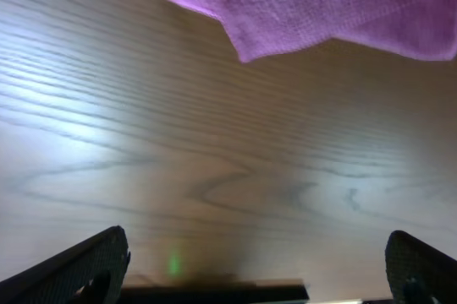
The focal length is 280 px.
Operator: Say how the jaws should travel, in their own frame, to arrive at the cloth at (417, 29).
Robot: 11.8 centimeters to the right; 7.0 centimeters up; 14.6 centimeters forward.
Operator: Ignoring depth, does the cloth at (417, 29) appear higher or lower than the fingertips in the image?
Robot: Higher.
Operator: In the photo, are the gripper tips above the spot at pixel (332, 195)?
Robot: No.
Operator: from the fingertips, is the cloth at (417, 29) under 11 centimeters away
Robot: No.
